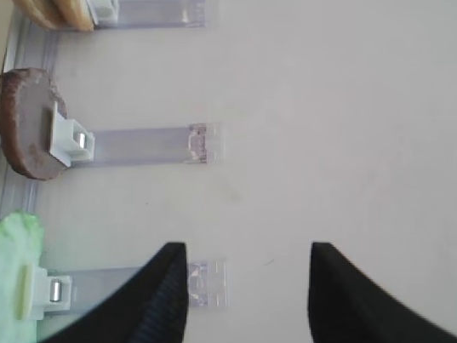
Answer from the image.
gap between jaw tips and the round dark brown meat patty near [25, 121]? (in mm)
My estimate: 250 millimeters.
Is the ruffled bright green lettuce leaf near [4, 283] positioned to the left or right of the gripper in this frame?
It's left for the ruffled bright green lettuce leaf near [4, 283].
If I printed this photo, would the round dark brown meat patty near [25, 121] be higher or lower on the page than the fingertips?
The round dark brown meat patty near [25, 121] is higher in the photo.
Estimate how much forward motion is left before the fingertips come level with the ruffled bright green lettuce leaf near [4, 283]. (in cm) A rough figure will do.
The ruffled bright green lettuce leaf near [4, 283]: 12 centimeters.
